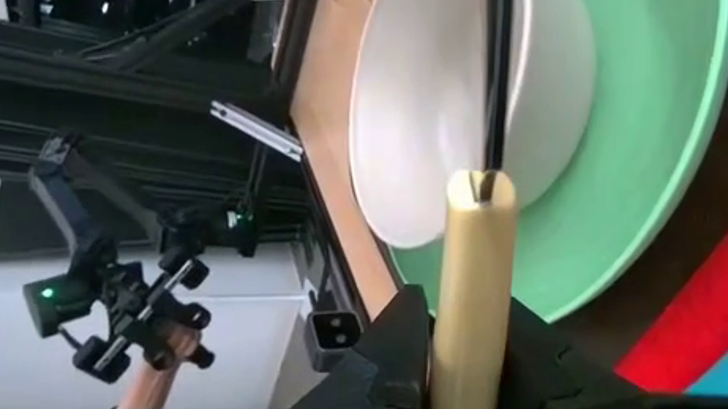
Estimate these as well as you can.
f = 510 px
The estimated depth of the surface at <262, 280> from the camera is 133.2 inches.
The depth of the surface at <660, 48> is 8.2 inches.
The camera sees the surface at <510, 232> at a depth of 2.7 inches.
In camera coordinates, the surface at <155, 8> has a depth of 130.4 inches.
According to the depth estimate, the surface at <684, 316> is 7.3 inches from the camera.
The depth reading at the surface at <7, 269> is 108.3 inches.
